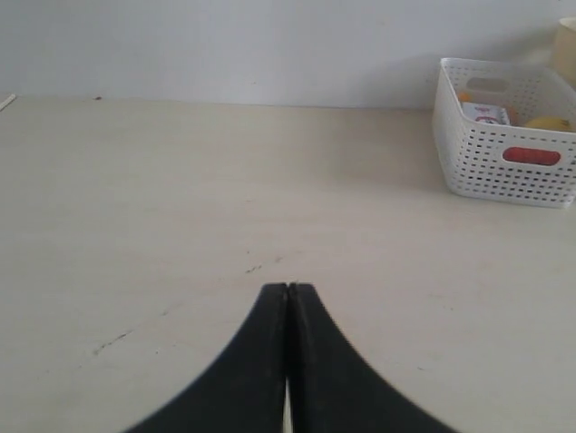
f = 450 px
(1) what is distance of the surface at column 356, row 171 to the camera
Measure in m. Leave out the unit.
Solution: 0.527
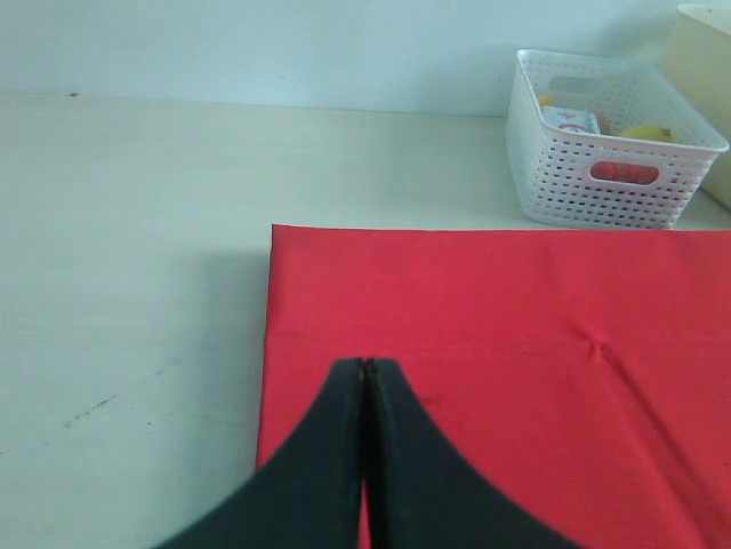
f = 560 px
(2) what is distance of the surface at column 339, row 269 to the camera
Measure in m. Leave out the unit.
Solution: 0.391
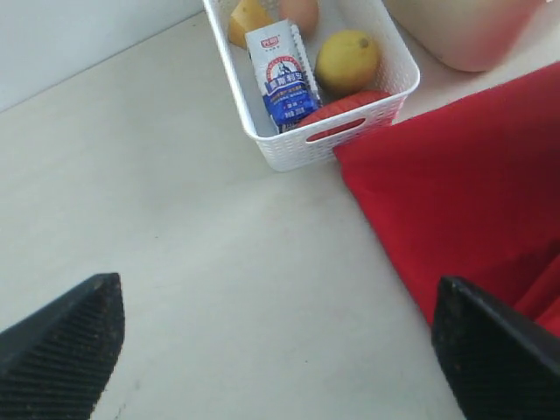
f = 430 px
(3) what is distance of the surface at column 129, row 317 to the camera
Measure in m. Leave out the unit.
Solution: 0.396
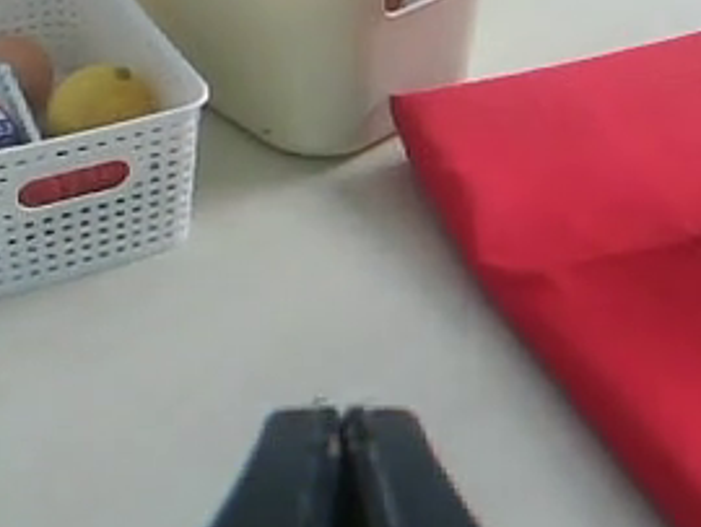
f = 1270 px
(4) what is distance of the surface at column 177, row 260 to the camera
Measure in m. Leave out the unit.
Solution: 0.657
